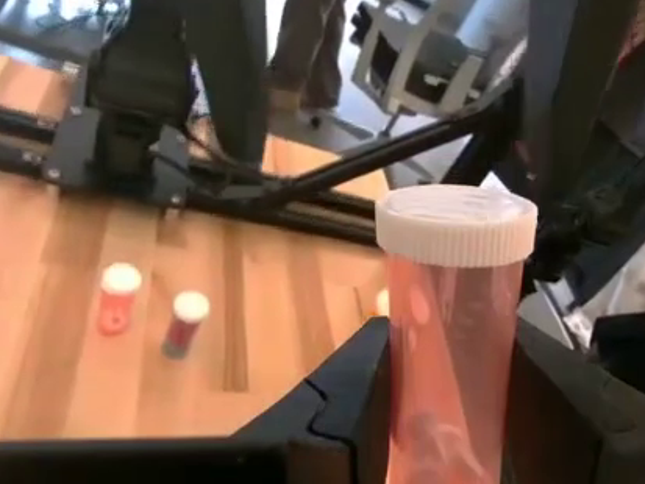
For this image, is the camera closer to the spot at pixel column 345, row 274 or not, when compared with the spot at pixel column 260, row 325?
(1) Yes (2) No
(2) No

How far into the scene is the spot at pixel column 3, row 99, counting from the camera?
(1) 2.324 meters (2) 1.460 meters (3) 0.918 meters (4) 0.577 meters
(4) 0.577 meters

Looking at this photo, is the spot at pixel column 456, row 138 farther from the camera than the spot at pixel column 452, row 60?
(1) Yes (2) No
(2) No

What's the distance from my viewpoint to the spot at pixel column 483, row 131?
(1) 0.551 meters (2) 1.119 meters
(1) 0.551 meters

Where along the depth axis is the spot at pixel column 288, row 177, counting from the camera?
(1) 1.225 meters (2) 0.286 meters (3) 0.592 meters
(3) 0.592 meters

